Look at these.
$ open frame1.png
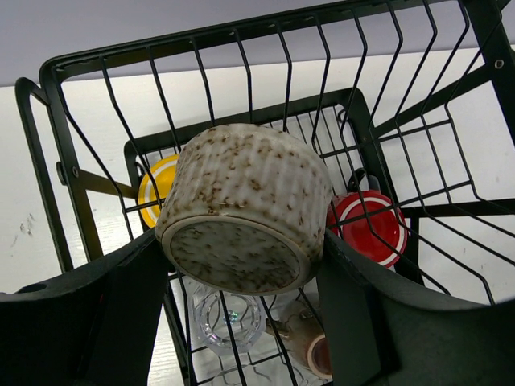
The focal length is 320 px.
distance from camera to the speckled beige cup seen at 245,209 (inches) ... 3.8
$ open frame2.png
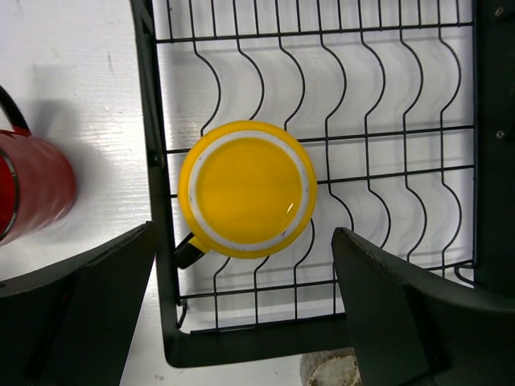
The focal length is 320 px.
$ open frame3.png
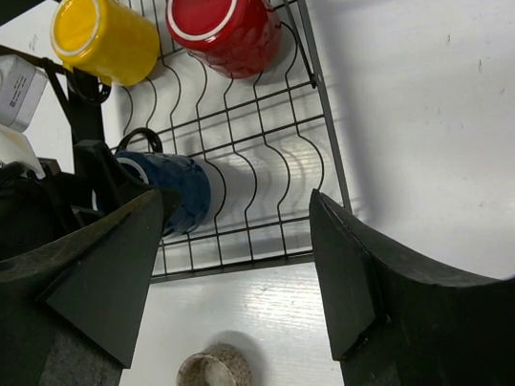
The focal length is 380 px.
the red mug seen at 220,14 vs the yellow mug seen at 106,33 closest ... red mug
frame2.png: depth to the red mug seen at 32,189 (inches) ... 8.3
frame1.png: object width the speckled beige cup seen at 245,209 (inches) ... 2.3
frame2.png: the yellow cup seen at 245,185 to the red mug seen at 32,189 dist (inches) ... 5.8
